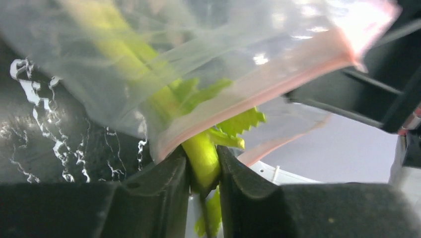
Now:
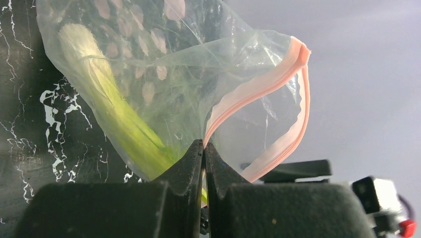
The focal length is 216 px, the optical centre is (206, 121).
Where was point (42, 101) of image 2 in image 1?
[14, 75]
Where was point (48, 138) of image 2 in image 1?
[39, 120]
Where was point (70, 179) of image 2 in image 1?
[79, 160]
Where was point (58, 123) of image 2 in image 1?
[45, 99]
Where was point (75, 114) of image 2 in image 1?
[63, 85]
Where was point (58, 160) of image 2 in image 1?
[58, 142]
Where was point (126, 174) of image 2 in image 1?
[139, 141]
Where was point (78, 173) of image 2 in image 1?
[86, 152]
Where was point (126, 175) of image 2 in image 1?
[140, 143]
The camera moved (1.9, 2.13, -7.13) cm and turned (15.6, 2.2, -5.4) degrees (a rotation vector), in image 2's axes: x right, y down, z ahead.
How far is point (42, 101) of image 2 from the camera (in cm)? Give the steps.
Same point in image 1: (14, 75)
Lens distortion: small
Without the rotation = (14, 75) rotated by (-15.6, -2.2, 5.4) degrees = (8, 116)
Shift in x = 8 − 42 = -34 px
Pixels from centre = 8 − 206 = -198 px
Depth = (focal length × move right − pixels from centre × move ahead) / shift = (216 × 1.9 − (-198) × (-7.13)) / (-34) = (410.4 − 1411.74) / (-34) = -1001.34 / (-34) = 29.5 cm
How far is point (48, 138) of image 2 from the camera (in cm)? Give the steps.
Same point in image 1: (39, 120)
Lens distortion: small
Without the rotation = (39, 120) rotated by (-15.6, -2.2, 5.4) degrees = (19, 164)
Shift in x = 19 − 48 = -29 px
Pixels from centre = 19 − 206 = -187 px
Depth = (focal length × move right − pixels from centre × move ahead) / shift = (216 × 1.9 − (-187) × (-7.13)) / (-29) = (410.4 − 1333.31) / (-29) = -922.91 / (-29) = 31.8 cm
